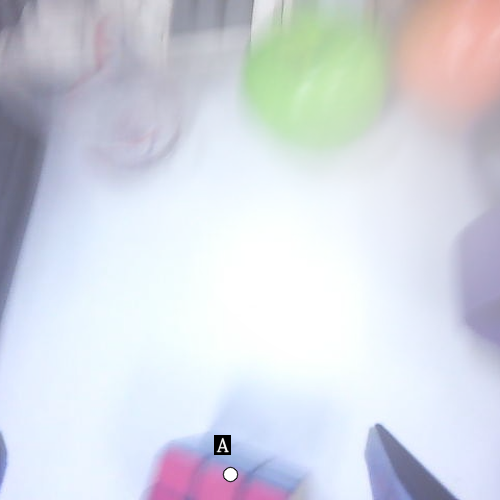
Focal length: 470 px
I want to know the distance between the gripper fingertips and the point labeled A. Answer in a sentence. The gap is 11.7 centimeters.
